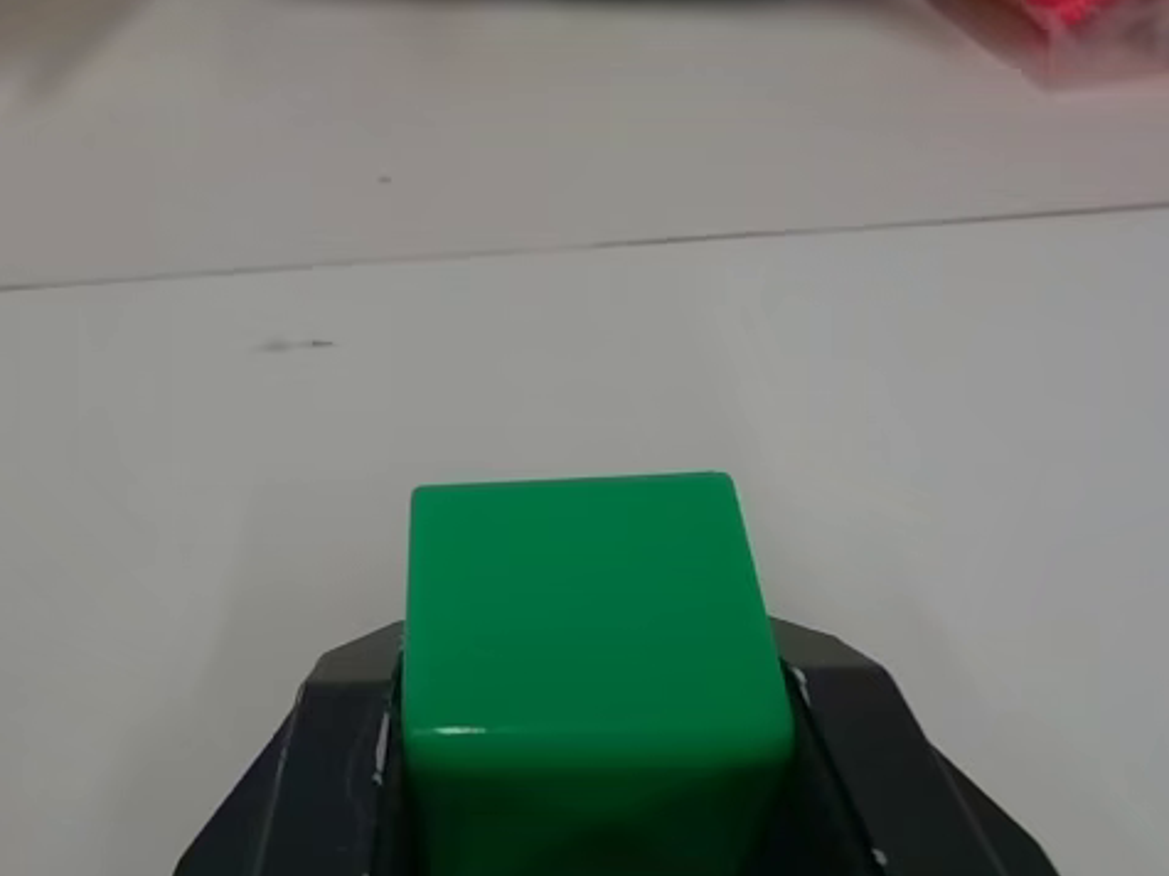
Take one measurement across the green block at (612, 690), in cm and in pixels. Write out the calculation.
Real size ~ 2.8 cm
Edge pixels: (404, 700), (781, 682)
Size in pixels = sqrt((781 - 404)**2 + (700 - 682)**2) = 377 px
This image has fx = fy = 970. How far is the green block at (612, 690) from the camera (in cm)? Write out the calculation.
Depth = focal length * real size / size in pixels = 970 * 2.8 / 377 = 7.2 cm
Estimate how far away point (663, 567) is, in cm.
7.9
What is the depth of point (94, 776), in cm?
10.1
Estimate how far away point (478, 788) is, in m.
0.073
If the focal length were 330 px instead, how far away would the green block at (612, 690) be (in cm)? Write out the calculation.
Depth = focal length * real size / size in pixels = 330 * 2.8 / 377 = 2.5 cm
